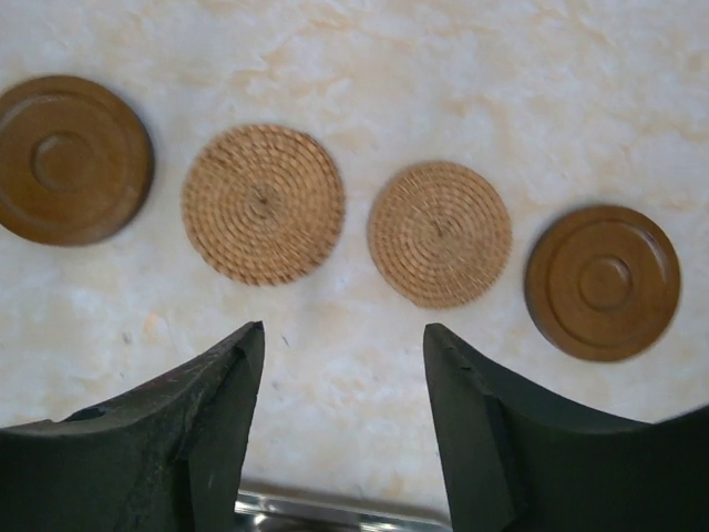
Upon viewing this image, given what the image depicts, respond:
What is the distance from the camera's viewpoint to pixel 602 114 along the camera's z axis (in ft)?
1.00

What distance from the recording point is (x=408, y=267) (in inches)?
11.57

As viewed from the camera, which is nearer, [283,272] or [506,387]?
[506,387]

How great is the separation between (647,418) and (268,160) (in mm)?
324

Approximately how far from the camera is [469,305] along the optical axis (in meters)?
0.30

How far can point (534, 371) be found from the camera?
30.5 cm

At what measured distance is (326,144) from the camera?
0.964ft

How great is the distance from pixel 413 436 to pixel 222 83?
0.27 metres

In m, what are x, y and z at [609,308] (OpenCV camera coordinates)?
(0.178, 0.027, 0.301)

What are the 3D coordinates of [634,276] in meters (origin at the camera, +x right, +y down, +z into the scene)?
(0.195, 0.005, 0.300)

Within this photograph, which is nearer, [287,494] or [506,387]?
[506,387]

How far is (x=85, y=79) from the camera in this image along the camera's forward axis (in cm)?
27.6

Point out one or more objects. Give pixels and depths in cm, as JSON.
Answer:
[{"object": "dark wooden coaster", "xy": [72, 159], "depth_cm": 27.8}]

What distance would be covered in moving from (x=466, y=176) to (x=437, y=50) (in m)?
0.09

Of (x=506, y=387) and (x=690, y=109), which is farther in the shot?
(x=690, y=109)

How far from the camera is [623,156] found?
0.31m

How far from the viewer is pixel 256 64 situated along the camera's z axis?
29.1 centimetres

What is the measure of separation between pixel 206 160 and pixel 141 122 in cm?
4.9
